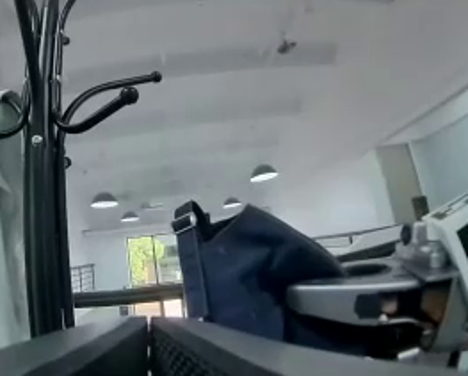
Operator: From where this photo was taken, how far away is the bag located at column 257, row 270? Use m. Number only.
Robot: 0.22
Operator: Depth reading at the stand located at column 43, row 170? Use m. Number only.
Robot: 0.25
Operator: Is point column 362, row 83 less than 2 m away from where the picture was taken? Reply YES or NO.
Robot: NO
